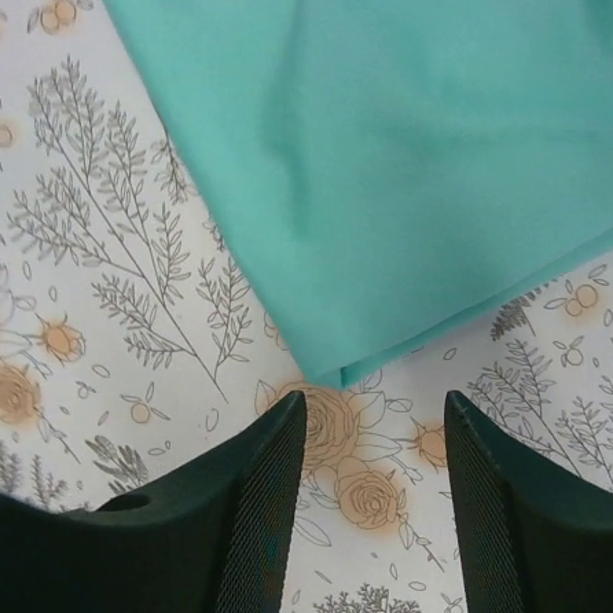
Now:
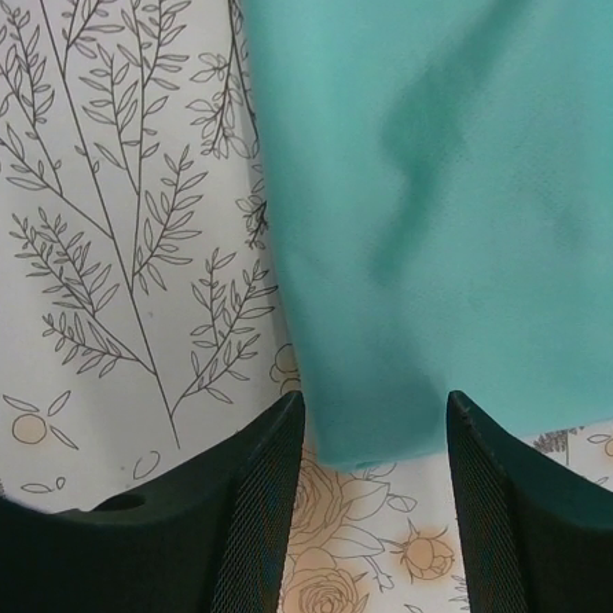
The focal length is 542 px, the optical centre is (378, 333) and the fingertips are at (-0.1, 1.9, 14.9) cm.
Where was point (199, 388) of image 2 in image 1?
[225, 356]
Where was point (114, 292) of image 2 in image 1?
[156, 310]
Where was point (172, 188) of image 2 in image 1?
[164, 233]
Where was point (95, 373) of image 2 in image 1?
[163, 365]
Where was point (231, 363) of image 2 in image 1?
[238, 333]
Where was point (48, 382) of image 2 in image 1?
[140, 380]
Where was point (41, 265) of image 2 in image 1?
[114, 308]
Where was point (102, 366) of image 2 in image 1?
[165, 360]
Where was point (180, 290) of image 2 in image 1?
[191, 295]
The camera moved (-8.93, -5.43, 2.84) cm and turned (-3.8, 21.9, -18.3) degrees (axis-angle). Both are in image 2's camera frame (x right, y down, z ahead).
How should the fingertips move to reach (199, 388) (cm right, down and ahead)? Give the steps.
In image 1: (225, 356)
Lens distortion: small
Corrected for the turn = (225, 356) rotated by (3.8, -21.9, 18.3) degrees = (-30, 223)
Disparity in x = -30 - 199 = -229 px
Pixels from centre = -30 - 378 = -408 px
Depth = (focal length * move right - pixels from centre * move ahead) / disparity = (542 * (-8.93) - (-408) * 2.84) / (-229) = (-4840.06 - (-1158.72)) / (-229) = -3681.34 / (-229) = 16.1 cm
Right of the camera = (x - centre x) * depth / focal length = (199 - 378) * 16.1 / 542 = -5.3 cm
Down from the camera = (y - centre y) * depth / focal length = (388 - 333) * 16.1 / 542 = 1.6 cm
Offset = (right, down, depth) - fingertips = (-5.3, 1.6, 16.1) - (-0.1, 1.9, 14.9) = (-5.2, -0.3, 1.2) cm
Is that point where the fingertips would close? no
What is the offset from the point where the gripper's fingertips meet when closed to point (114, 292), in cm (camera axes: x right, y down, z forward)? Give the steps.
In image 1: (156, 310)
Lens distortion: small
Corrected for the turn = (156, 310) rotated by (3.8, -21.9, 18.3) degrees = (-115, 134)
Disparity in x = -115 - 114 = -229 px
Pixels from centre = -115 - 378 = -493 px
Depth = (focal length * move right - pixels from centre * move ahead) / disparity = (542 * (-8.93) - (-493) * 2.84) / (-229) = (-4840.06 - (-1400.12)) / (-229) = -3439.94 / (-229) = 15.0 cm
Right of the camera = (x - centre x) * depth / focal length = (114 - 378) * 15.0 / 542 = -7.3 cm
Down from the camera = (y - centre y) * depth / focal length = (292 - 333) * 15.0 / 542 = -1.1 cm
Offset = (right, down, depth) - fingertips = (-7.3, -1.1, 15.0) - (-0.1, 1.9, 14.9) = (-7.2, -3.0, 0.1) cm
Is that point where the fingertips would close? no
